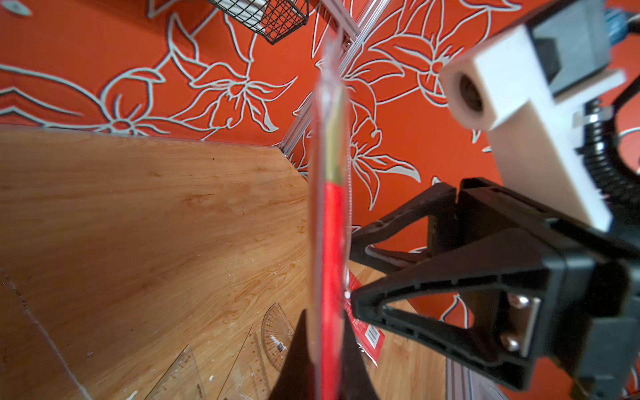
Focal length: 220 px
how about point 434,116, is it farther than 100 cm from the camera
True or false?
false
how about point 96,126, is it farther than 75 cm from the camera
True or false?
false
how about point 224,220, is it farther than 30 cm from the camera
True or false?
true
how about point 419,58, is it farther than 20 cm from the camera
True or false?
true
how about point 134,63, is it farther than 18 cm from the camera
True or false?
true
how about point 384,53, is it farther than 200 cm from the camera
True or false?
false
